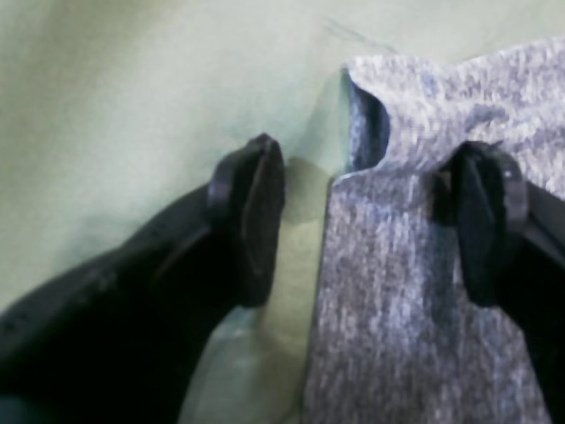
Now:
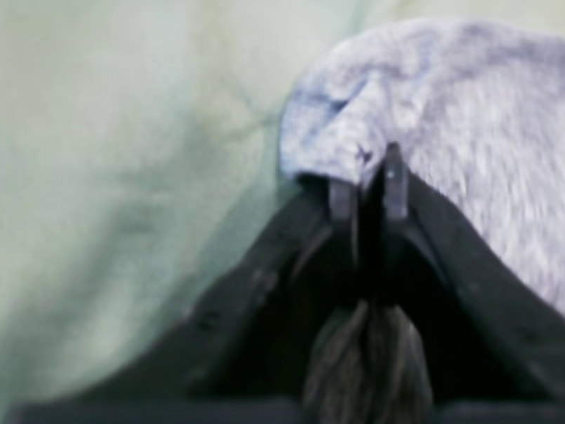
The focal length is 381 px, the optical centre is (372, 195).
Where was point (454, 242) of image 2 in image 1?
on the gripper
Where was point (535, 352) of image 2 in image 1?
on the gripper
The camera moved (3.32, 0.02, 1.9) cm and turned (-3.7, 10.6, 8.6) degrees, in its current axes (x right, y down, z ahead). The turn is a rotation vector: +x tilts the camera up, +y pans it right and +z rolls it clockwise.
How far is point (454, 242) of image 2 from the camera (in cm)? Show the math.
In image 1: it moves with the camera, so can't triangulate
Depth ~ 7.8 cm
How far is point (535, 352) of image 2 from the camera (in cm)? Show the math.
In image 1: it moves with the camera, so can't triangulate
Depth ~ 5.3 cm
